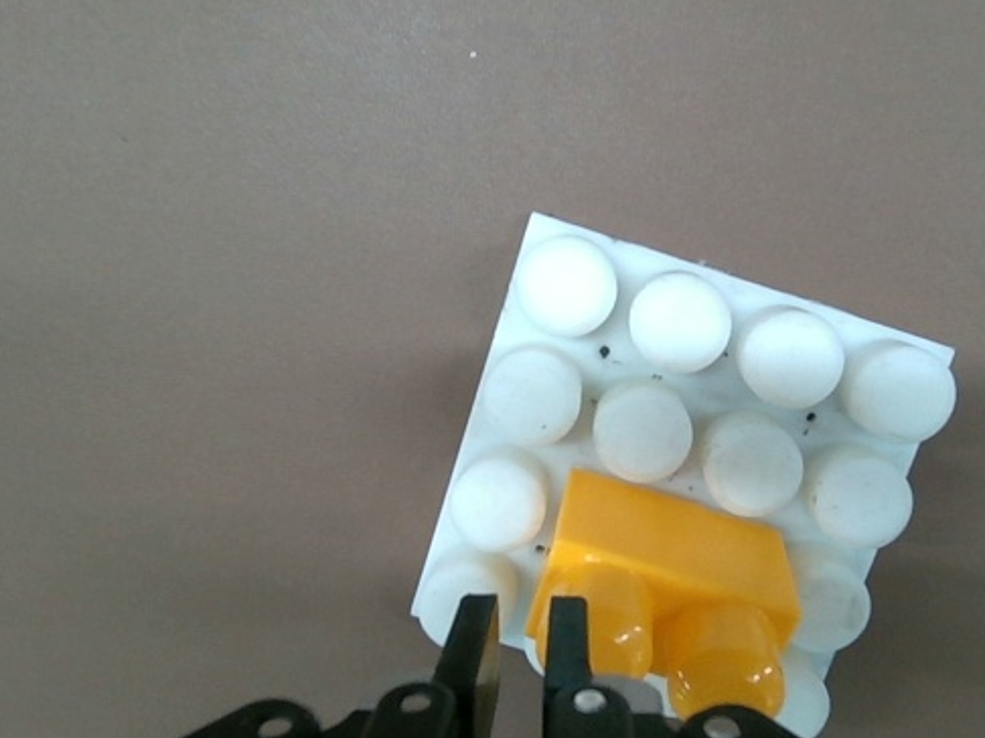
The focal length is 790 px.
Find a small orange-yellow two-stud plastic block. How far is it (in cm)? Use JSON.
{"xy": [669, 582], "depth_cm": 18.8}
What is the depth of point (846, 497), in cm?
21.2
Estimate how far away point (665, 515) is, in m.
0.210
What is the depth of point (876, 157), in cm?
22.1
